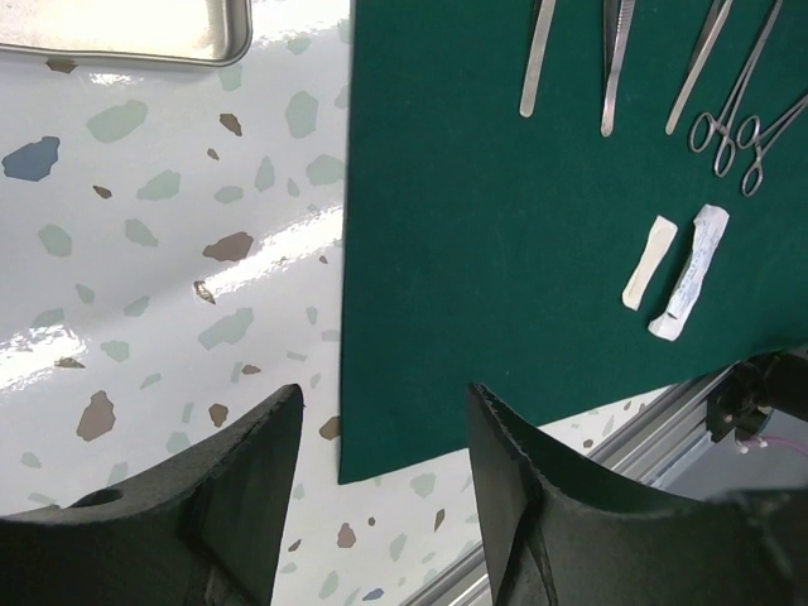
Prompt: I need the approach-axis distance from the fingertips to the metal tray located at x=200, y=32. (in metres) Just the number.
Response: 0.114

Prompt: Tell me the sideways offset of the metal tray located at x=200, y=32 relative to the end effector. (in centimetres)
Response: 6.9 to the left

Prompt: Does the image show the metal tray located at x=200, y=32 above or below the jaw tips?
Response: above

